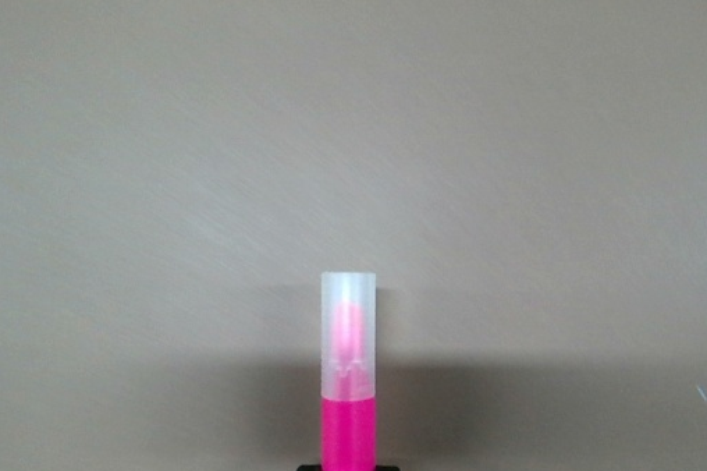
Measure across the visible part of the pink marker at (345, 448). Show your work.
Actual size ≈ 1.4 cm
Opposite edges: (321, 448), (374, 448)
Size in pixels = 374 - 321 = 53 px
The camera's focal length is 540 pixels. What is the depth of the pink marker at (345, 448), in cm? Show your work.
Depth = focal length · actual size / size in pixels = 540 · 1.4 / 53 = 14.3 cm
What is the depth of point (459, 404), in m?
0.175
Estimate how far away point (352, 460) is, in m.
0.141
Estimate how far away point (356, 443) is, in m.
0.141
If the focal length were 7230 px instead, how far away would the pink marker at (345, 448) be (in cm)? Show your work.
Depth = focal length · actual size / size in pixels = 7230 · 1.4 / 53 = 191.0 cm
